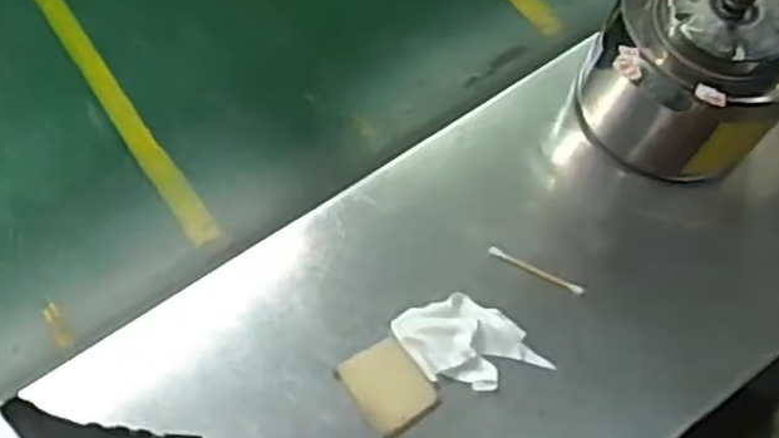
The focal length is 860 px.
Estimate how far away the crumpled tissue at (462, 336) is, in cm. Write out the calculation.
Edges: (390, 324), (554, 369)
Actual size ~ 11.5 cm
Size in pixels = sqrt((554 - 390)**2 + (369 - 324)**2) = 170 px
Depth = focal length * actual size / size in pixels = 860 * 11.5 / 170 = 58.2 cm
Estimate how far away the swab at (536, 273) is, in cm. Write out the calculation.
Edges: (488, 249), (584, 292)
Actual size ~ 7.5 cm
Size in pixels = sqrt((584 - 488)**2 + (292 - 249)**2) = 105 px
Depth = focal length * actual size / size in pixels = 860 * 7.5 / 105 = 61.4 cm
